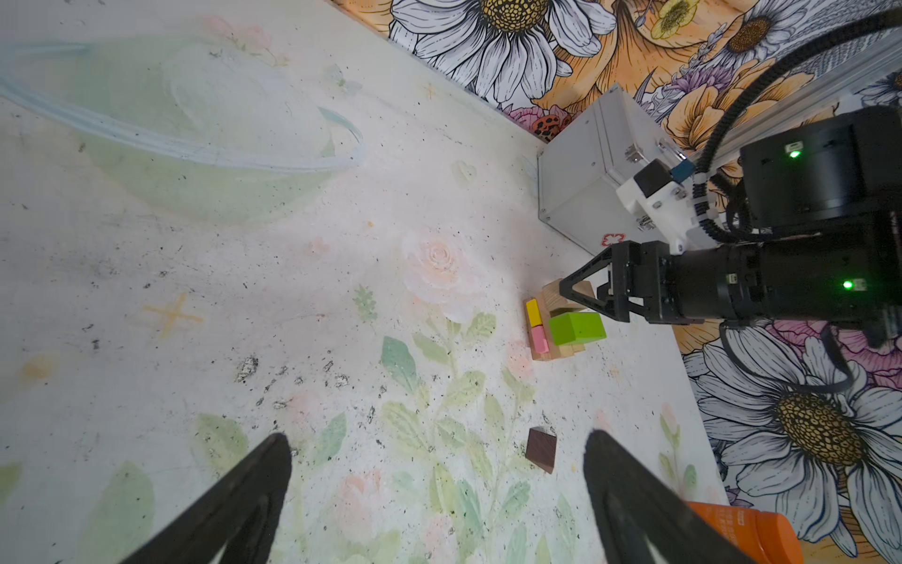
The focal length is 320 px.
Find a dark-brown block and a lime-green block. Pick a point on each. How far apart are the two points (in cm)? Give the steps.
Dark-brown block: pixel (543, 443), depth ~ 34.1 cm
Lime-green block: pixel (578, 327), depth ~ 34.5 cm
Difference across the image ~ 12.2 cm
Depth difference = 34.5 - 34.1 = 0.4 cm
Straight-line distance = sqrt(difference across the image**2 + depth difference**2) = sqrt(12.2**2 + 0.4**2) = 12.2 cm
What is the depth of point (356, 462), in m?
0.249
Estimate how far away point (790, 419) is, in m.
0.541
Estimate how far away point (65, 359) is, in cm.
18.6
